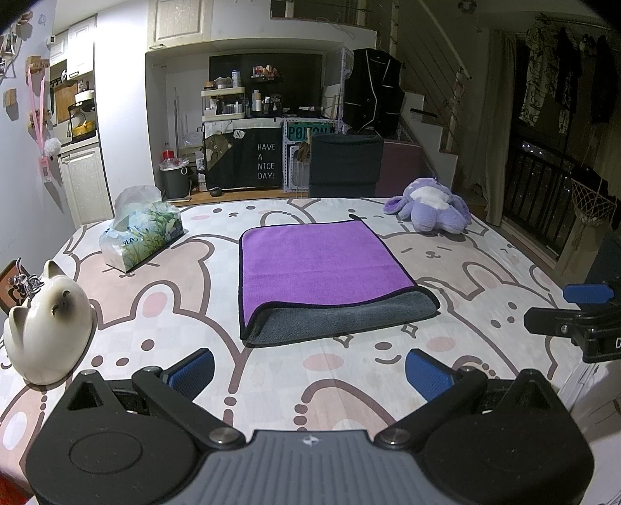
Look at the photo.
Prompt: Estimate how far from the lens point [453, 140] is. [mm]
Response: 2137 mm

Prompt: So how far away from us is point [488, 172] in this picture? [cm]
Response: 251.1 cm

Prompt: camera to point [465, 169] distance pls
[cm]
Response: 268.7 cm

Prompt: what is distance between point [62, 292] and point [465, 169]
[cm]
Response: 341.1 cm

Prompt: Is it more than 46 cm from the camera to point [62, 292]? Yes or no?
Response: No

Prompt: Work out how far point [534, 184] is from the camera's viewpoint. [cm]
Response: 214.2 cm

